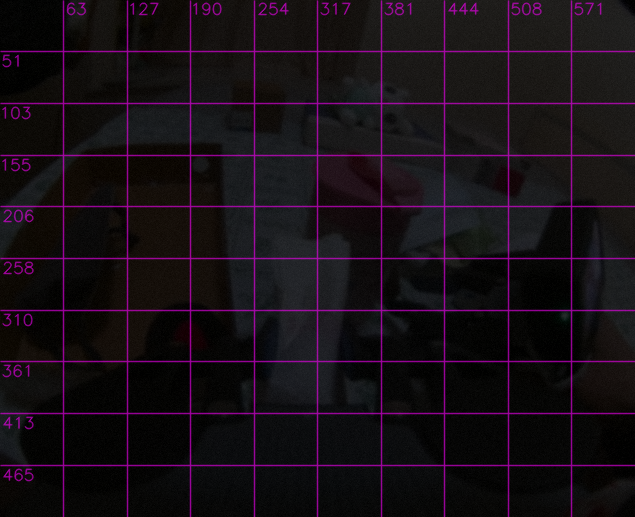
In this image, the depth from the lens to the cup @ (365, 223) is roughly 0.203 m.
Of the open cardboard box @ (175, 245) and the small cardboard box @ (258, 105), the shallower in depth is the open cardboard box.
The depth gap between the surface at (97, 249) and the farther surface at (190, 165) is 0.198 m.
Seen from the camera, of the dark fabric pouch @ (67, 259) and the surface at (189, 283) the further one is the surface at (189, 283).
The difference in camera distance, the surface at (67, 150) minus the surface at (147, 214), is 0.925 m.
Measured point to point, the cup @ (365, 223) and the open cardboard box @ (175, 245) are 0.215 m apart.
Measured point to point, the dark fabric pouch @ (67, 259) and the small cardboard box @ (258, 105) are 0.553 m apart.
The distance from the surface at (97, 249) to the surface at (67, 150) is 1.778 m.
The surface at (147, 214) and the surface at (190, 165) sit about 0.102 m from each other.
